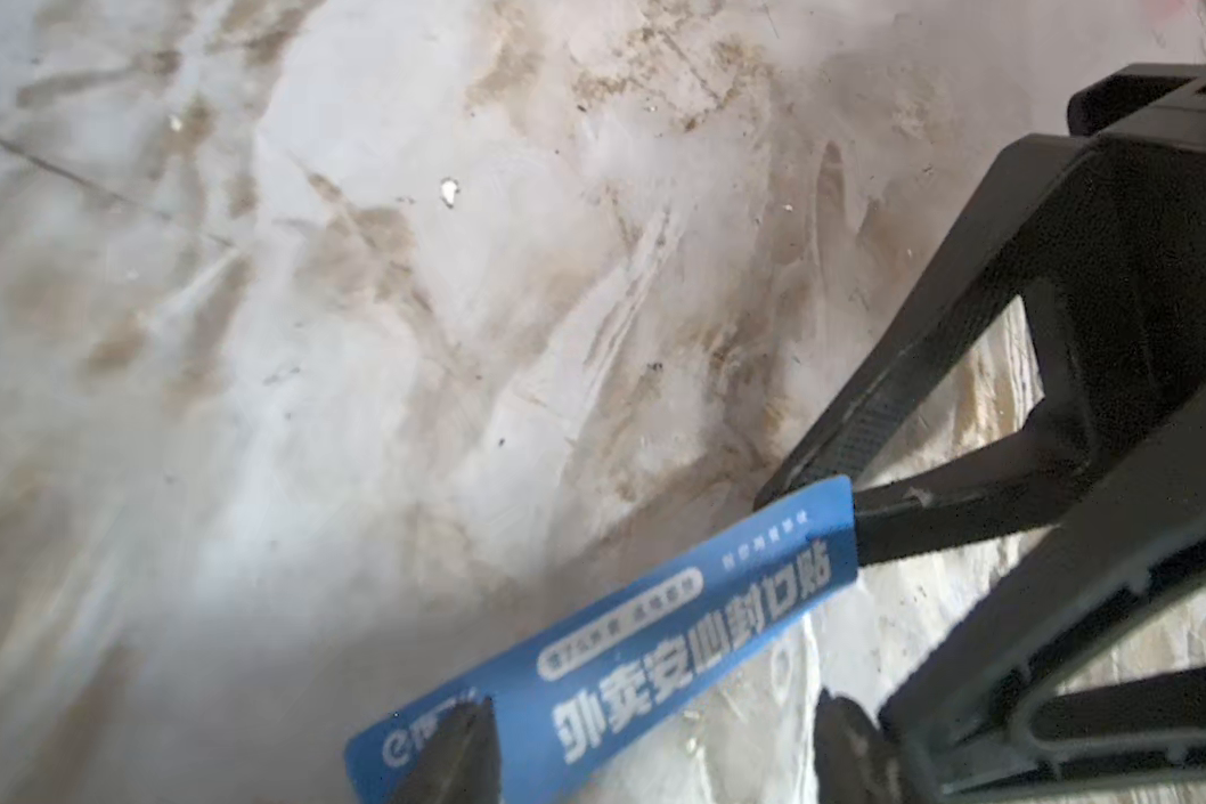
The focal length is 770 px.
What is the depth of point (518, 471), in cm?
11.1
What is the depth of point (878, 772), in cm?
7.7
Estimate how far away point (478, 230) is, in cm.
11.9
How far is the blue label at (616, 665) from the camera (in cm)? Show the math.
Physical size: about 1.8 cm
Opposite edges: (585, 609), (650, 726)
Apparent size = sqrt((650 - 585)^2 + (726 - 609)^2) = 134 px
Depth = focal length * physical size / apparent size = 770 * 1.8 / 134 = 10.3 cm
